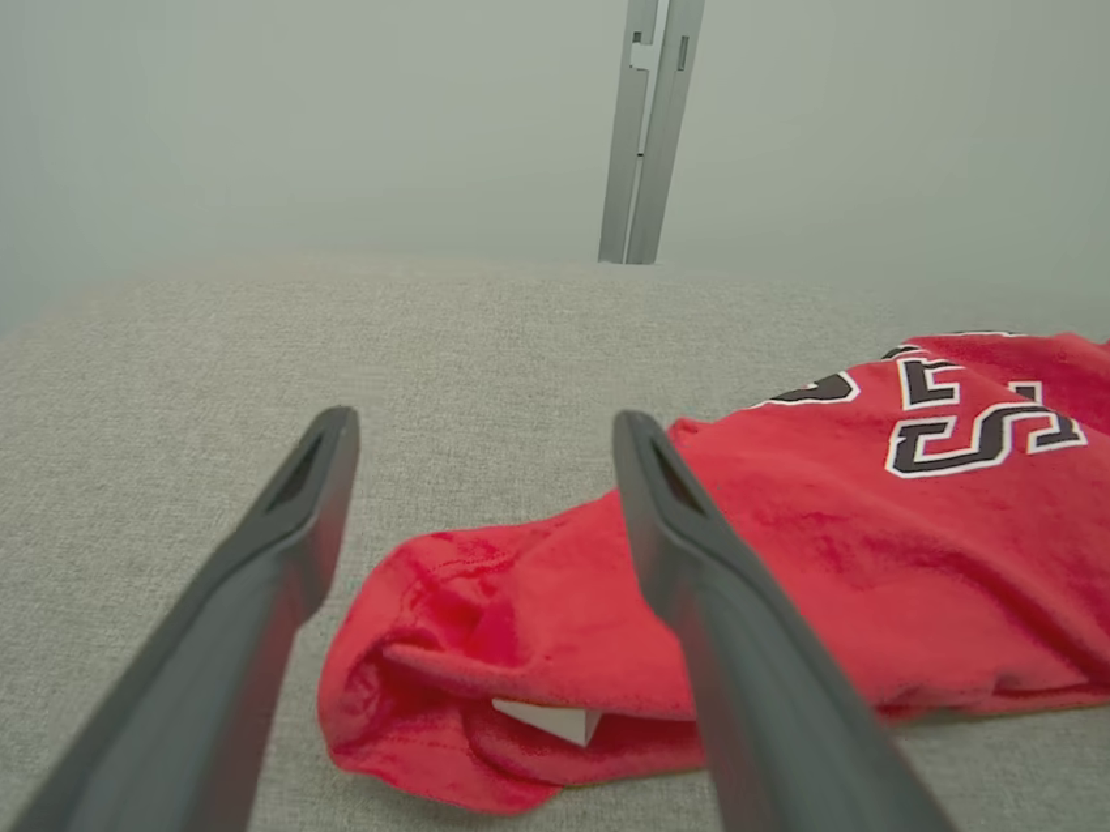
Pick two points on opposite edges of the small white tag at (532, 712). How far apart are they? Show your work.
Actual span ≈ 2.8 cm
Endpoints: (494, 701), (593, 731)
Span in the image = sqrt((593 - 494)^2 + (731 - 701)^2) = 103 px
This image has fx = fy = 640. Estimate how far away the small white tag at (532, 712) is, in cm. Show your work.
Depth = focal length * actual span / span in the image = 640 * 2.8 / 103 = 17.4 cm
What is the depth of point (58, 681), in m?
0.202
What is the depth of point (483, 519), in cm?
25.3
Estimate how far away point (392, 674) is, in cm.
17.2
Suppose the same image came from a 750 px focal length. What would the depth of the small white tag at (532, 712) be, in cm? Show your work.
Depth = focal length * actual span / span in the image = 750 * 2.8 / 103 = 20.4 cm
